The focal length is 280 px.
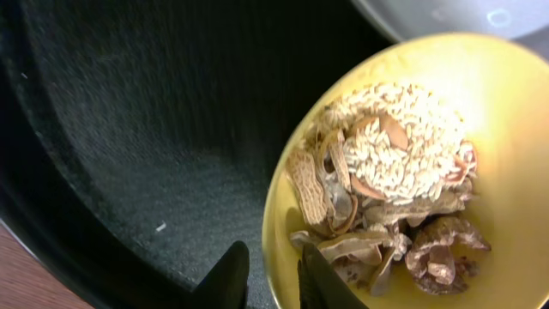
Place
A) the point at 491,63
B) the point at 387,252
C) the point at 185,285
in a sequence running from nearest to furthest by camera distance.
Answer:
the point at 491,63, the point at 387,252, the point at 185,285

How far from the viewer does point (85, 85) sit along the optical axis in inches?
4.40

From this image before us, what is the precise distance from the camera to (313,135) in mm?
106

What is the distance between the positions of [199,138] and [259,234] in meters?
0.06

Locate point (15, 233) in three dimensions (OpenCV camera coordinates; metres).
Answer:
(-0.092, 0.029, 0.099)

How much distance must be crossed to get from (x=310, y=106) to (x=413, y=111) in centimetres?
4.3

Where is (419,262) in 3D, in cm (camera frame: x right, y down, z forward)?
(6.1, 4.5, 11.4)

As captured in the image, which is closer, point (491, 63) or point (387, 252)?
point (491, 63)

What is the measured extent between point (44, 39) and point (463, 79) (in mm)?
158

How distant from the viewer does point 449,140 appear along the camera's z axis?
0.367 feet

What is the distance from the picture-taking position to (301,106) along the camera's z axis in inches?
5.01

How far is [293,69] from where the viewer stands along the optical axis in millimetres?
123

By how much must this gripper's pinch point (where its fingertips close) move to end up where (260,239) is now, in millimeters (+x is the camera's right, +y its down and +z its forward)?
(-6, 7, 42)

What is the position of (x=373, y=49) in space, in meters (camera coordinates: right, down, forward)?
(0.046, -0.048, 0.126)

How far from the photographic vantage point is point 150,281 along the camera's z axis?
0.426ft

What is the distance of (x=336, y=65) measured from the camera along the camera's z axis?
0.13 m

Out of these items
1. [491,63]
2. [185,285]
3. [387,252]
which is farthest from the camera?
[185,285]

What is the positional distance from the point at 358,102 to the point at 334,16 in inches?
1.71

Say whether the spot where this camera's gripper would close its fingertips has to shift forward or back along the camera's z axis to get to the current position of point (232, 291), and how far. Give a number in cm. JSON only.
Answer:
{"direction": "back", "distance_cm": 2.6}

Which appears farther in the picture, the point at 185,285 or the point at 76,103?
the point at 185,285

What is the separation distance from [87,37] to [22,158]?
0.173 feet

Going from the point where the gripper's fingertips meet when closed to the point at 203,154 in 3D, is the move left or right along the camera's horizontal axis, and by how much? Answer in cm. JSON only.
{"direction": "left", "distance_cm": 3.0}

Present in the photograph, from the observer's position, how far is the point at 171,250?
132mm

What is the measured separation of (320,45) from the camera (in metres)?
0.12

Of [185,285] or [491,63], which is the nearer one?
[491,63]

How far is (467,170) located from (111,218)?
0.15 m

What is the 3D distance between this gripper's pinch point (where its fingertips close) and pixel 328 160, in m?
0.04
